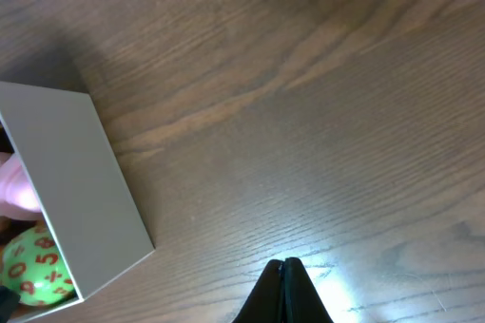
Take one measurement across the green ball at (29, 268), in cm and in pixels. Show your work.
True size: about 6.3 cm
Edges: (15, 238), (47, 305)
Size in pixels = sqrt((47 - 15)^2 + (305 - 238)^2) = 74 px
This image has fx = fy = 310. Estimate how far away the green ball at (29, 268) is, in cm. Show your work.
Depth = focal length * true size / size in pixels = 310 * 6.3 / 74 = 26.4 cm
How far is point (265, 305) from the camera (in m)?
0.065
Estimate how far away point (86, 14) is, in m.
0.318
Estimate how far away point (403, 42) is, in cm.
27.5
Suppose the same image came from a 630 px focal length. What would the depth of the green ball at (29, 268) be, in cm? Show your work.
Depth = focal length * true size / size in pixels = 630 * 6.3 / 74 = 53.6 cm
